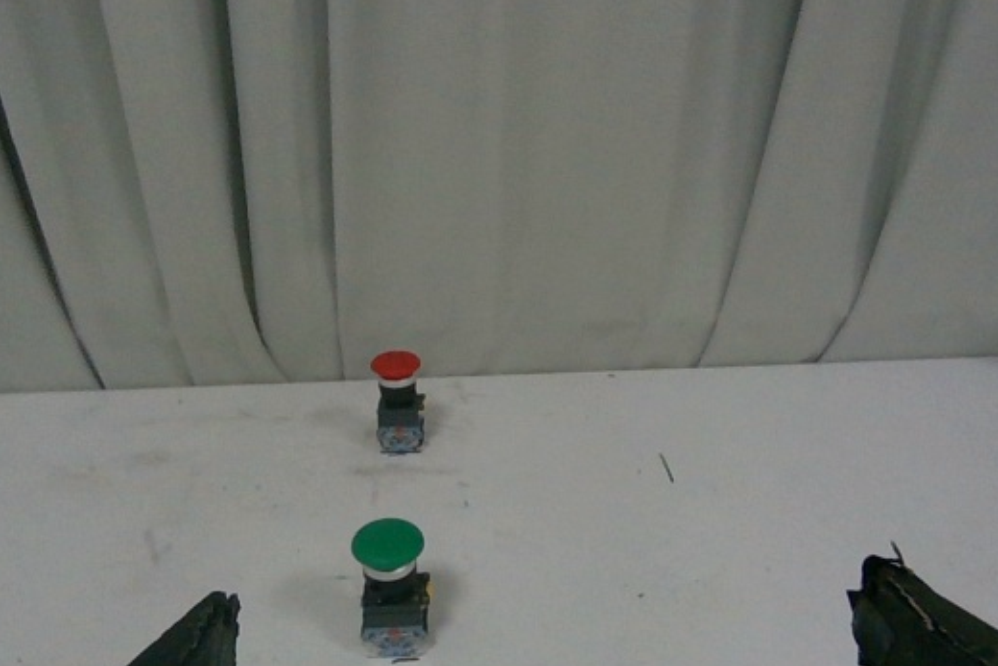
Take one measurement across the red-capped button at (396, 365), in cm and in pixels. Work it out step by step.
Actual span ≈ 3.7 cm
Edges: (371, 365), (419, 365)
Span in pixels = 419 - 371 = 48 px
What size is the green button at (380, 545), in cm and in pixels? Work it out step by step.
Actual span ≈ 3.7 cm
Edges: (352, 545), (423, 545)
Span in pixels = 423 - 352 = 71 px
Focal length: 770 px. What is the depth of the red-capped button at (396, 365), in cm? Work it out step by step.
Distance from the camera = focal length × actual span / span in pixels = 770 × 3.7 / 48 = 59.4 cm
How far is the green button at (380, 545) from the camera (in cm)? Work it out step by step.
Distance from the camera = focal length × actual span / span in pixels = 770 × 3.7 / 71 = 40.1 cm
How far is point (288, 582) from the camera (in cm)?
48.6
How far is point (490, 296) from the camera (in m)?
0.662
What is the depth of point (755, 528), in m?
0.519
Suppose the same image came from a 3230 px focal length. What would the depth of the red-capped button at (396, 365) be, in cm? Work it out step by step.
Distance from the camera = focal length × actual span / span in pixels = 3230 × 3.7 / 48 = 249.0 cm
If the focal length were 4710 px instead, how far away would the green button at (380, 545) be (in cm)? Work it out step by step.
Distance from the camera = focal length × actual span / span in pixels = 4710 × 3.7 / 71 = 245.5 cm
